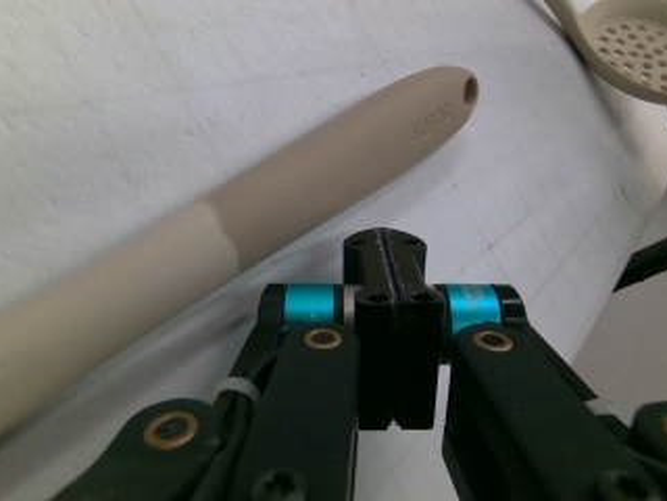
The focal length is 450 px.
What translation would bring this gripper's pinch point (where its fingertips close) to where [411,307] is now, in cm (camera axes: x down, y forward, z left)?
(0.1, -4.4, -0.2)

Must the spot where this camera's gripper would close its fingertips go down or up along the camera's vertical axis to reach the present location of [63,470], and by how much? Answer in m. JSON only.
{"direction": "down", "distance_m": 0.026}

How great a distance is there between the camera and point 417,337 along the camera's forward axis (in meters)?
0.07

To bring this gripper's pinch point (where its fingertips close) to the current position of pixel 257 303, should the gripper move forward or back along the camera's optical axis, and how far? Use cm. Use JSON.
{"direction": "back", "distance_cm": 1.8}

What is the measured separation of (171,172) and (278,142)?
0.03 m

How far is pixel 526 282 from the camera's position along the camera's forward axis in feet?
0.53

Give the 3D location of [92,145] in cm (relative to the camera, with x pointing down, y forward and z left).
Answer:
(-2.0, 8.6, 4.6)

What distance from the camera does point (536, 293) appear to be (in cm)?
16.3

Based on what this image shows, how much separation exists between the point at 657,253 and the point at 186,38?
346mm

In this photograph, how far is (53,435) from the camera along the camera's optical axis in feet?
0.22

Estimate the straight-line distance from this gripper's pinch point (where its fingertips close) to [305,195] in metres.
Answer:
0.03

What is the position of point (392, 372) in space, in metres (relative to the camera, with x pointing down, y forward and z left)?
(0.020, 0.073, -0.010)

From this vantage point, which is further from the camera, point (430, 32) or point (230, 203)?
point (430, 32)

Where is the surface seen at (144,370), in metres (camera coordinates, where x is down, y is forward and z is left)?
(0.021, 0.078, 0.033)

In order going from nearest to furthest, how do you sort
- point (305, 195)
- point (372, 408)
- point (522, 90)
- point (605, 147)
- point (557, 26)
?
point (372, 408)
point (305, 195)
point (522, 90)
point (605, 147)
point (557, 26)

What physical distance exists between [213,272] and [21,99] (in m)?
0.05

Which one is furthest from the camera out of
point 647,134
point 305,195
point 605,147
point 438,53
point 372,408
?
point 647,134

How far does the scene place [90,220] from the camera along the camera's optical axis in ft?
0.27

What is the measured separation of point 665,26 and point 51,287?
0.41 meters

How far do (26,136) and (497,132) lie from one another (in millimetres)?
167

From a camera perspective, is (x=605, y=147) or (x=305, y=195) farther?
(x=605, y=147)

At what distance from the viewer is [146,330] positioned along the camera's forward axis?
0.259 feet

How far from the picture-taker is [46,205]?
0.08m

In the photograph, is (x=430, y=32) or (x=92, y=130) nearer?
(x=92, y=130)

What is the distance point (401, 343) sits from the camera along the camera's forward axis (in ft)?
0.23

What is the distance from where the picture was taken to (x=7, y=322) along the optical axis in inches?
2.63
